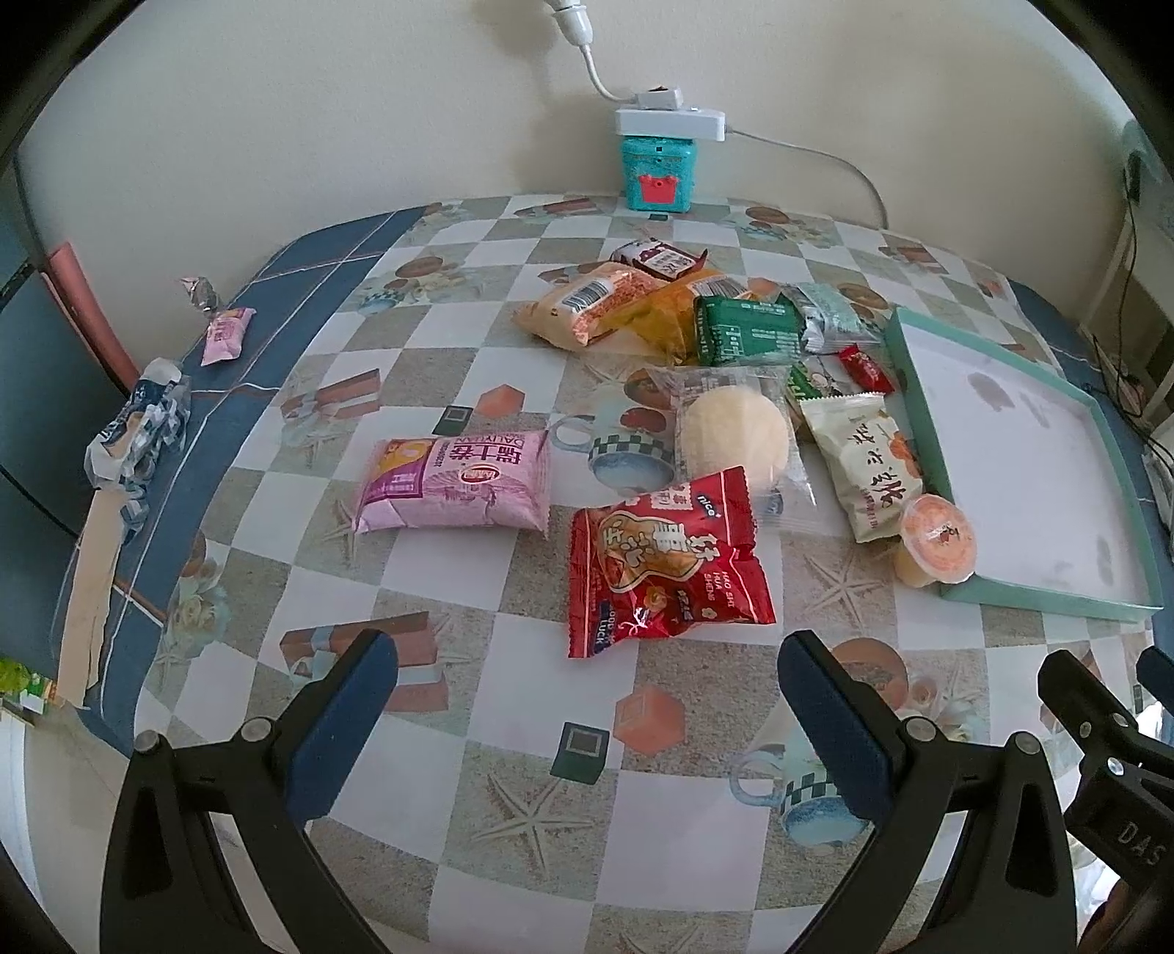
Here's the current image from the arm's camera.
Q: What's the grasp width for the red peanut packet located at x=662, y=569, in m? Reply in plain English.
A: The red peanut packet located at x=662, y=569 is roughly 0.082m across.
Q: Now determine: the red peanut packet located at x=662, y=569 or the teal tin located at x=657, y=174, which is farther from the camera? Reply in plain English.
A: Between the red peanut packet located at x=662, y=569 and the teal tin located at x=657, y=174, the more distant from the lens is the teal tin.
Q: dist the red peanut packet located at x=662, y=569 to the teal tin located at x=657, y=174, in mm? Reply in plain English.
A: distance from the red peanut packet located at x=662, y=569 to the teal tin located at x=657, y=174 is roughly 431mm
